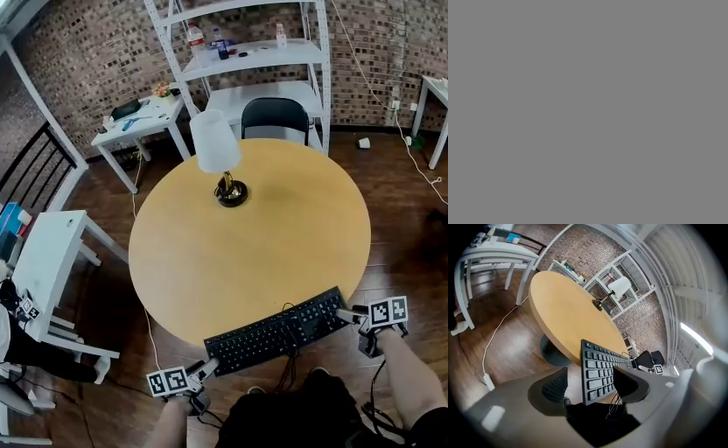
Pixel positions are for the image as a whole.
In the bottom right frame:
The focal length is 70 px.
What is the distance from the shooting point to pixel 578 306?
305 mm

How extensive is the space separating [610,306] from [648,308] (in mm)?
1319

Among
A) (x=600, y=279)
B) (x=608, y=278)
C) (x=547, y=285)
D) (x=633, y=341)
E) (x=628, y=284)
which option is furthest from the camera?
(x=633, y=341)

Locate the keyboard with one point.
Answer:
(598, 374)

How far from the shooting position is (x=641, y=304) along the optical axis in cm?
165.6

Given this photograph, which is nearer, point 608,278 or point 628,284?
point 628,284

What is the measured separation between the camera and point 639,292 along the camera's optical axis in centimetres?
148.1

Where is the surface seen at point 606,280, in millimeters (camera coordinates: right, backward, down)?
(342, -1095, -1141)

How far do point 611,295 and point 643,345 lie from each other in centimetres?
258.8

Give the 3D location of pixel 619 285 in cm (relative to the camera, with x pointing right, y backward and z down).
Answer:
(25.6, -45.1, -42.3)

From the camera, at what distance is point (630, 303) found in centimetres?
172.3

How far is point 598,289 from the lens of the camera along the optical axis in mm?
1677

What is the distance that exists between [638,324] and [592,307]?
90.29 inches

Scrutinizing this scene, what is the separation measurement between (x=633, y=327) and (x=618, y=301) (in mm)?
1105

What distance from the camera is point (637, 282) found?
1219 mm

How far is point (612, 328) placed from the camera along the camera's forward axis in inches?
25.44

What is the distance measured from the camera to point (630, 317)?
1.977 m

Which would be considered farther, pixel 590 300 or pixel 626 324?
pixel 626 324
